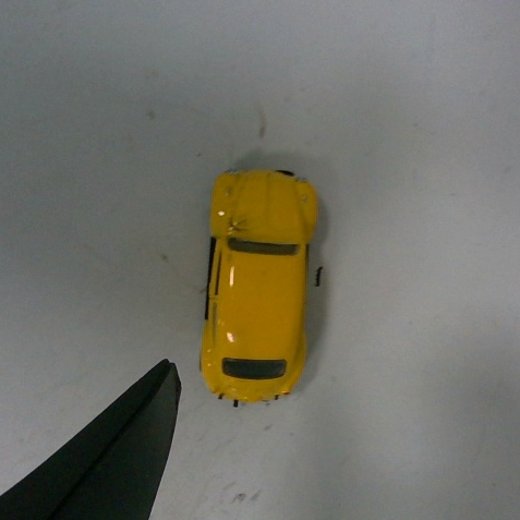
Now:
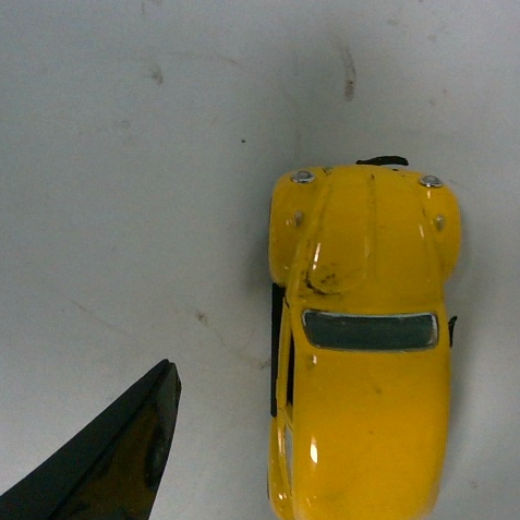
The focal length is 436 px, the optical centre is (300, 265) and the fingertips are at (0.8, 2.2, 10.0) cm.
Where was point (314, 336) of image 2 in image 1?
[231, 249]
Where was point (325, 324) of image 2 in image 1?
[239, 243]
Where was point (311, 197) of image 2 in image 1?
[236, 182]
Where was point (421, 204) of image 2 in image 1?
[294, 189]
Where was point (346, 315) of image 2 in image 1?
[250, 240]
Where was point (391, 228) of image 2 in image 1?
[277, 198]
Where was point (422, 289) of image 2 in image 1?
[292, 229]
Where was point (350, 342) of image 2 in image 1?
[252, 250]
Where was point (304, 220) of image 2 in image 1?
[231, 193]
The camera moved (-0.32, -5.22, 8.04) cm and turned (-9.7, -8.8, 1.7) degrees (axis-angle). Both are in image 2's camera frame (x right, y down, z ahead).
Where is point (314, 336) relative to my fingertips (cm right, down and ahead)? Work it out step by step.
Same point in image 1: (231, 249)
Lens distortion: small
With the camera's turn undone = (231, 249) rotated by (9.7, 8.8, -1.7) degrees = (296, 176)
Parallax in y = 176 - 336 = -160 px
Pixels from centre = 176 - 265 = -89 px
Depth = (focal length * move down - pixels from centre * move ahead) / parallax = (436 * (-5.22) - (-89) * 8.04) / (-160) = (-2275.92 - (-715.56)) / (-160) = -1560.36 / (-160) = 9.8 cm
Right of the camera = (x - centre x) * depth / focal length = (314 - 300) * 9.8 / 436 = 0.3 cm
Down from the camera = (y - centre y) * depth / focal length = (336 - 265) * 9.8 / 436 = 1.6 cm
From the fingertips = (right, down, depth) - fingertips = (0.3, 1.6, 9.8) - (0.8, 2.2, 10.0) = (-0.5, -0.6, -0.2) cm
Would closing now pinch that exact spot? yes
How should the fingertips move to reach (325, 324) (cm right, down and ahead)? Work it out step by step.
Same point in image 1: (239, 243)
Lens distortion: small
With the camera's turn undone = (239, 243) rotated by (9.7, 8.8, -1.7) degrees = (304, 169)
Parallax in y = 169 - 324 = -155 px
Pixels from centre = 169 - 265 = -96 px
Depth = (focal length * move down - pixels from centre * move ahead) / parallax = (436 * (-5.22) - (-96) * 8.04) / (-155) = (-2275.92 - (-771.84)) / (-155) = -1504.08 / (-155) = 9.7 cm
Right of the camera = (x - centre x) * depth / focal length = (325 - 300) * 9.7 / 436 = 0.6 cm
Down from the camera = (y - centre y) * depth / focal length = (324 - 265) * 9.7 / 436 = 1.3 cm
From the fingertips = (right, down, depth) - fingertips = (0.6, 1.3, 9.7) - (0.8, 2.2, 10.0) = (-0.2, -0.9, -0.3) cm
Would closing now pinch that exact spot? yes
